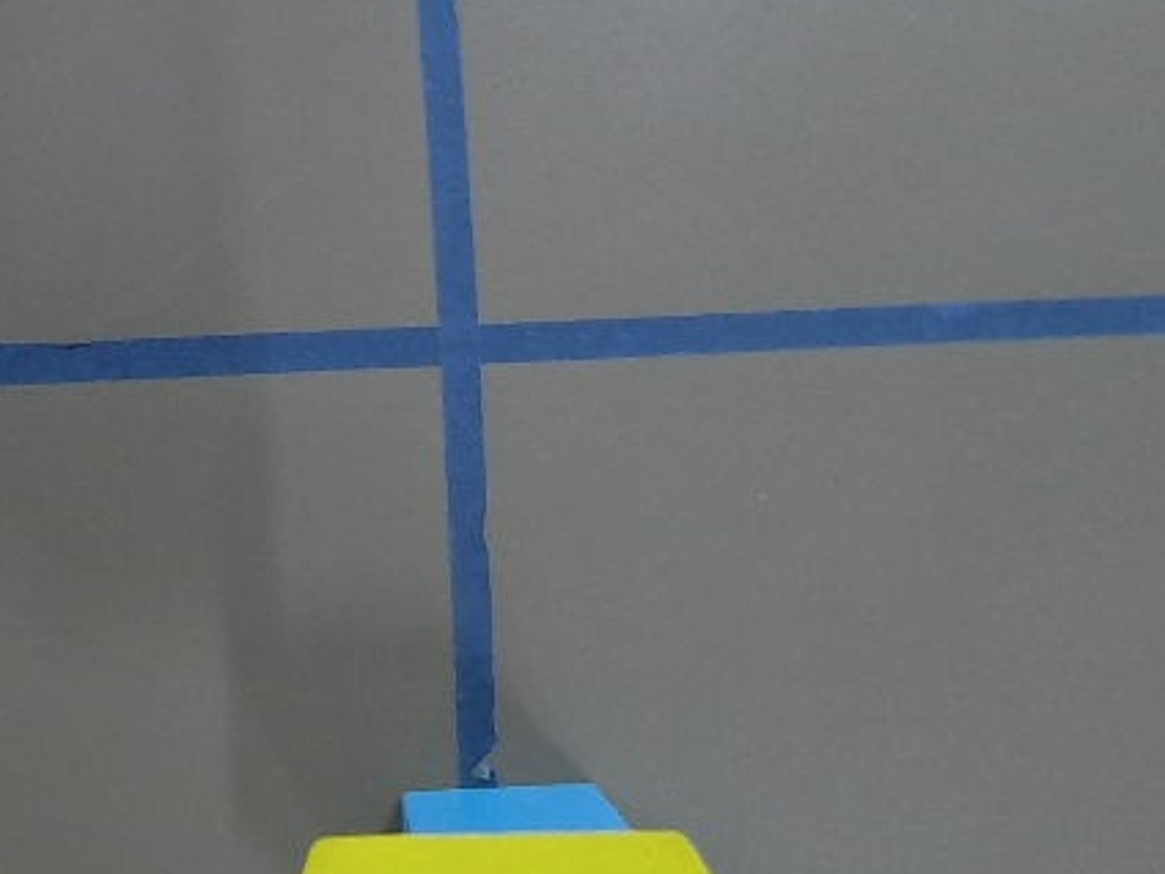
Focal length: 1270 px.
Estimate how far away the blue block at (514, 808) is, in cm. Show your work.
True size ≈ 4.9 cm
Opposite edges: (405, 812), (614, 806)
Size in the image = sqrt((614 - 405)^2 + (812 - 806)^2) = 209 px
Depth = focal length * true size / size in the image = 1270 * 4.9 / 209 = 29.8 cm
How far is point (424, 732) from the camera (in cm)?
31.4
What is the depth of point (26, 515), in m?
0.31
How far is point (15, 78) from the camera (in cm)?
31.1
